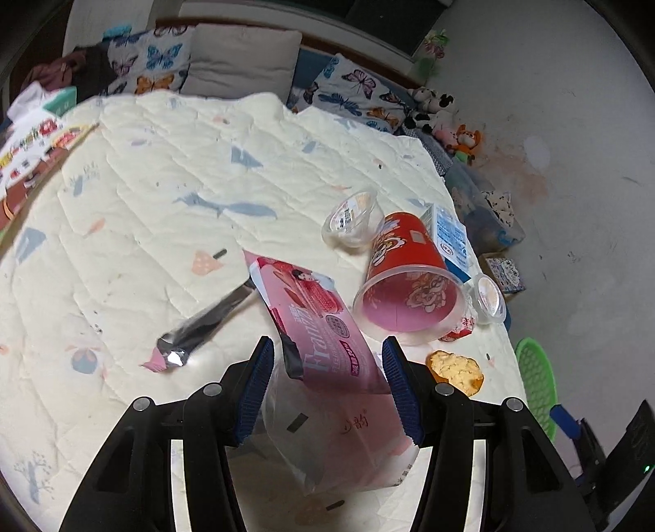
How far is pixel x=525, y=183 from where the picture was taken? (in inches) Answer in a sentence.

The estimated depth of pixel x=525, y=183 from the camera is 34.6 inches.

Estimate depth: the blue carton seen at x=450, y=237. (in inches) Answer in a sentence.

Looking through the camera, the blue carton seen at x=450, y=237 is about 11.3 inches away.

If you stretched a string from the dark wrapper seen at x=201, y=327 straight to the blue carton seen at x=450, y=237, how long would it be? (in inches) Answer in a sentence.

The blue carton seen at x=450, y=237 lies at a distance from the dark wrapper seen at x=201, y=327 of about 11.3 inches.

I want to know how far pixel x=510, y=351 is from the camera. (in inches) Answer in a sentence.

Along the camera's viewing axis, pixel x=510, y=351 is 11.6 inches out.

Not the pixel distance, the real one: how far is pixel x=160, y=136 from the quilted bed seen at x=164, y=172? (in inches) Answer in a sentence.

The Euclidean distance from pixel x=160, y=136 to the quilted bed seen at x=164, y=172 measures 3.4 inches.

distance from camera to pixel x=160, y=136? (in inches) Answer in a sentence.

As far as I can tell, pixel x=160, y=136 is 9.4 inches from the camera.

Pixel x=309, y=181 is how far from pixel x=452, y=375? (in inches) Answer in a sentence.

Pixel x=452, y=375 and pixel x=309, y=181 are 10.6 inches apart.

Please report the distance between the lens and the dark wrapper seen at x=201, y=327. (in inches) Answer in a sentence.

Along the camera's viewing axis, the dark wrapper seen at x=201, y=327 is 5.6 inches out.

